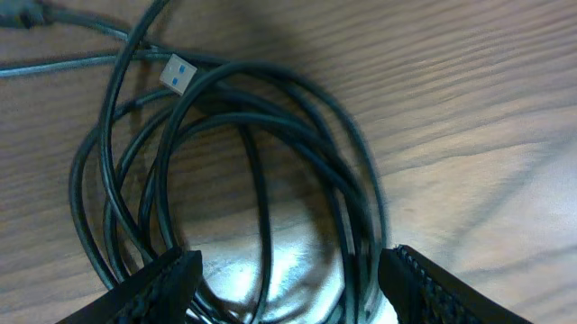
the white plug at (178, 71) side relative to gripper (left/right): Left
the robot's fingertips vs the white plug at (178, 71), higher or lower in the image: Lower
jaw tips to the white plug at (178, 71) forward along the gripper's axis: 5.7 cm
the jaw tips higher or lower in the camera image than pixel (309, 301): Higher
